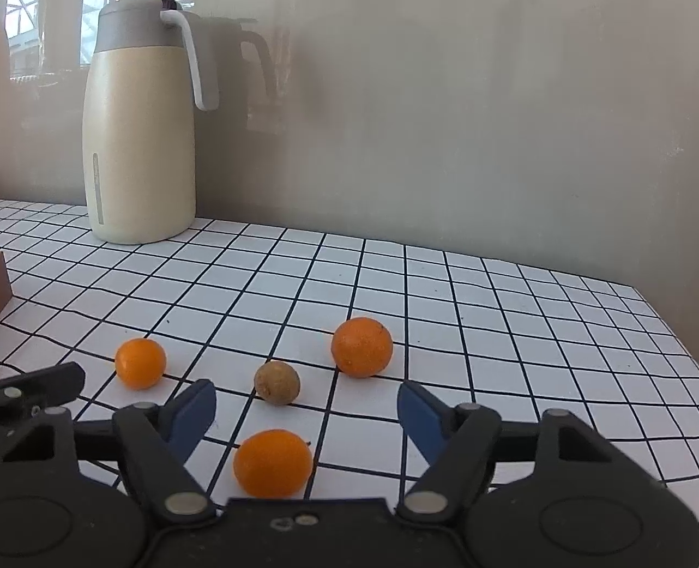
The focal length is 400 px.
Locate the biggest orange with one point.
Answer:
(361,346)

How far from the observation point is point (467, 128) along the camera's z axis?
441 mm

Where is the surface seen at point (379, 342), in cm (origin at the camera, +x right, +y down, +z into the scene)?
(1.9, 3.6, 25.1)

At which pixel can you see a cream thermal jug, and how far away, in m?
(139, 139), 0.354 m

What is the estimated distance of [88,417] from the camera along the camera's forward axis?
0.195m

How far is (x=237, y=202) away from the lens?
509mm

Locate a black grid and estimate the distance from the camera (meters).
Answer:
(508, 336), 0.333 meters

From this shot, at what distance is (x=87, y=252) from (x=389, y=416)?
1.178 ft

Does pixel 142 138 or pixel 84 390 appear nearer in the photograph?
pixel 84 390

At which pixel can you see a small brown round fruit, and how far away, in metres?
(277,382), 0.224 metres

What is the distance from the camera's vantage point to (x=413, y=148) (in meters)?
0.459

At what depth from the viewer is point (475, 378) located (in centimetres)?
27.8

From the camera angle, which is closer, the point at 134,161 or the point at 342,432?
the point at 342,432

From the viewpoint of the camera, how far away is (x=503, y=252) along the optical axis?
1.633 feet

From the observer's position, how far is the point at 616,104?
1.298 feet

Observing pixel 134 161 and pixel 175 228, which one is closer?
pixel 134 161

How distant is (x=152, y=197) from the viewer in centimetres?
38.6

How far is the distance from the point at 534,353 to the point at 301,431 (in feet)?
0.678

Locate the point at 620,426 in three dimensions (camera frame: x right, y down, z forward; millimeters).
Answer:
(203, 102, 239)

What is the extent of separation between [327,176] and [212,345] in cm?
28.2

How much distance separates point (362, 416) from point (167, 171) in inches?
12.58
